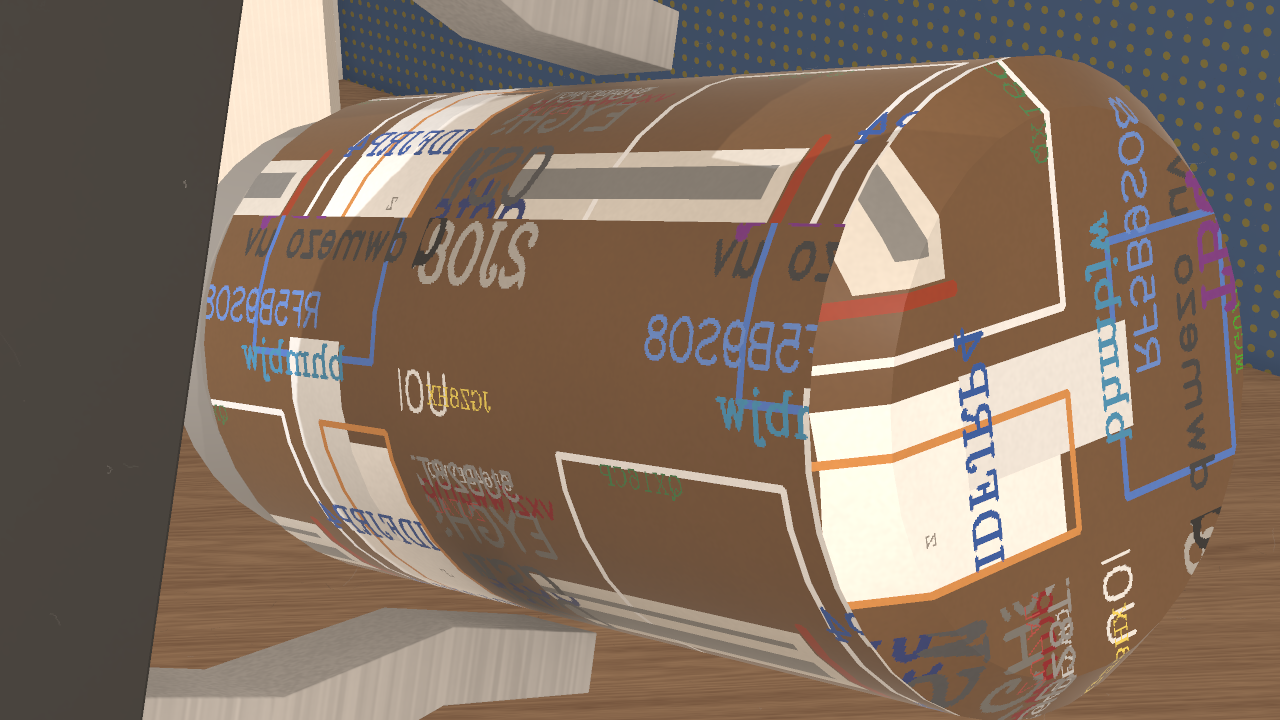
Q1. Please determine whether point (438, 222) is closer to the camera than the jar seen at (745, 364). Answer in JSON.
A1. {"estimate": false}

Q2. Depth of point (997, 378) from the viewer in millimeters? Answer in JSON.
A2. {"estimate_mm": 223}

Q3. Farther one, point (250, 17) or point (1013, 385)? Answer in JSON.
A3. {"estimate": "point (250, 17)"}

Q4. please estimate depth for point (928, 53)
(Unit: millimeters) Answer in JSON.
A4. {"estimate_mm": 2868}

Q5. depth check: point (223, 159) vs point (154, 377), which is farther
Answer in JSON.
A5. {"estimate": "point (223, 159)"}

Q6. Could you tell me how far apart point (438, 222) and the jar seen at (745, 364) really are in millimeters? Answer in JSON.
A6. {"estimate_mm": 65}

